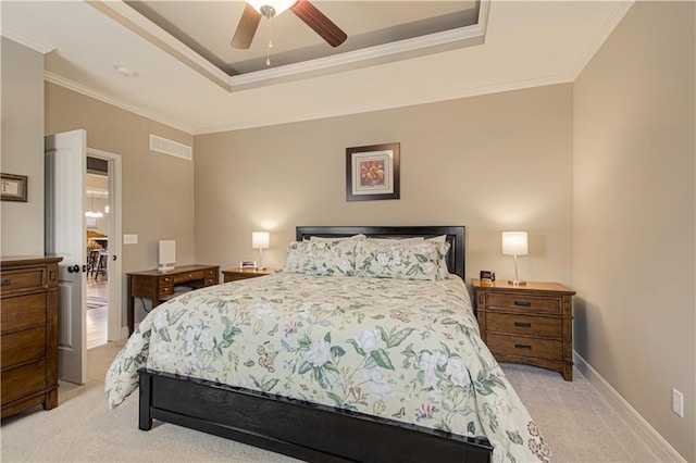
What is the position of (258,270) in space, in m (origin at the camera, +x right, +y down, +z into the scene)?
(-1.18, 0.51, 4.28)

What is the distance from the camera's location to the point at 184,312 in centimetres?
200

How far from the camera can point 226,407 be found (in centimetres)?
183

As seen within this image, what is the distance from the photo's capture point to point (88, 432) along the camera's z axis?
6.60 ft

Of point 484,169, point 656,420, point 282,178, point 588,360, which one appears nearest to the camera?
point 656,420

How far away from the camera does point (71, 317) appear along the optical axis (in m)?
2.61

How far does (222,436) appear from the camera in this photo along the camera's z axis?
1838 millimetres

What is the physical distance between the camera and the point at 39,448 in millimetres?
1854

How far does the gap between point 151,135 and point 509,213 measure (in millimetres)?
4465

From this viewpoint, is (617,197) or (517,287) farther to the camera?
(517,287)

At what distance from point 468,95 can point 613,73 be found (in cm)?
137

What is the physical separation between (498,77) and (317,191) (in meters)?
2.40

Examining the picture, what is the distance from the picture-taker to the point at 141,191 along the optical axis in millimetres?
4070

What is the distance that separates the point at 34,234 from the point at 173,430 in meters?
1.94

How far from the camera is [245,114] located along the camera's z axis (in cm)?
433

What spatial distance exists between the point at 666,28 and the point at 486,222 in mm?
2015

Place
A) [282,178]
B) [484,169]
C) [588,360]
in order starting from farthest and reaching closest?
[282,178], [484,169], [588,360]

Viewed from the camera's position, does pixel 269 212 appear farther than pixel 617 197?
Yes

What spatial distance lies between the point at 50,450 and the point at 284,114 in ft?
12.6

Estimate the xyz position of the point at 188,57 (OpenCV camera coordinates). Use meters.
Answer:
(-1.48, -1.62, 3.01)

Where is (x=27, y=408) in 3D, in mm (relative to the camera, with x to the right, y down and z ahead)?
(-2107, 1163, 2133)

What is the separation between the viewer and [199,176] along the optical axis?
4.88m

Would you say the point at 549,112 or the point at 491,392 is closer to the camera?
the point at 491,392
